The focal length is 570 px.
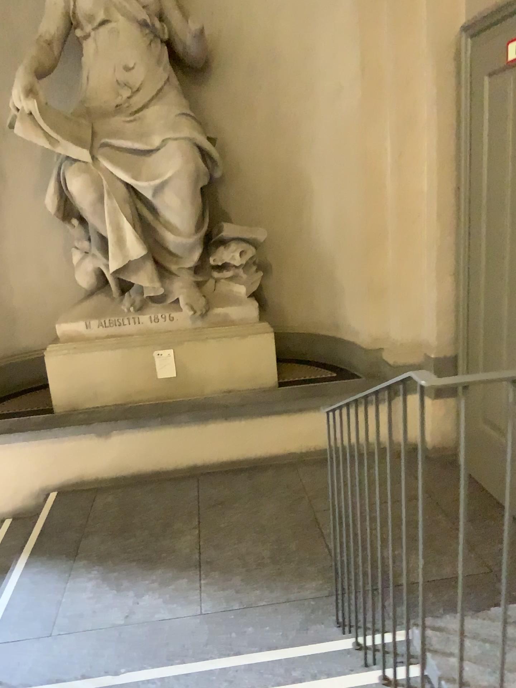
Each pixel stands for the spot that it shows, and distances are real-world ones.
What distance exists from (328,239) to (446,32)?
5.17 feet

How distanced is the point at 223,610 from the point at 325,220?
2.89m

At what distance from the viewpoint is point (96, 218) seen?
374 cm

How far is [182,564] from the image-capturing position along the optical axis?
3078mm

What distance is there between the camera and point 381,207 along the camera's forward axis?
13.1 ft

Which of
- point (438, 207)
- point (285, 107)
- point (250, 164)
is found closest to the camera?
point (438, 207)

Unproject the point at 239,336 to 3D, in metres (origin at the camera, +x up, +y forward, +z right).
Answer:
(0.04, 4.13, -0.14)

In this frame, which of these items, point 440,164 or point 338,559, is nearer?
point 338,559

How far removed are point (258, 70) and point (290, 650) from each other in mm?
4092

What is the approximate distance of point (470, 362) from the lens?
11.6 ft

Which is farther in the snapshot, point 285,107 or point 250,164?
point 250,164

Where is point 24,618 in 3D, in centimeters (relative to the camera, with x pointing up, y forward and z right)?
(-133, 276, -113)

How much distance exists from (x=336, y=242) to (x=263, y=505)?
2039mm

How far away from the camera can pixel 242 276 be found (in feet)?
13.9

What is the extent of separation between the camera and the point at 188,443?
159 inches

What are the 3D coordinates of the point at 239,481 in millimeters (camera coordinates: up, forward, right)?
(-956, 3939, -136)

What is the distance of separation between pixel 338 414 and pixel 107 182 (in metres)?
2.44

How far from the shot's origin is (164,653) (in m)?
2.46

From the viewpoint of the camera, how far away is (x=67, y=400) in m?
4.10

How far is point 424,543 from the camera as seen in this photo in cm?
312

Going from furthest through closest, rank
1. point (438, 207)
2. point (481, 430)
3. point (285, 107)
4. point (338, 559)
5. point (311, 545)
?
1. point (285, 107)
2. point (438, 207)
3. point (481, 430)
4. point (311, 545)
5. point (338, 559)

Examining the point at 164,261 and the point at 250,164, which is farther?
the point at 250,164

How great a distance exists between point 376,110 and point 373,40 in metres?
0.43
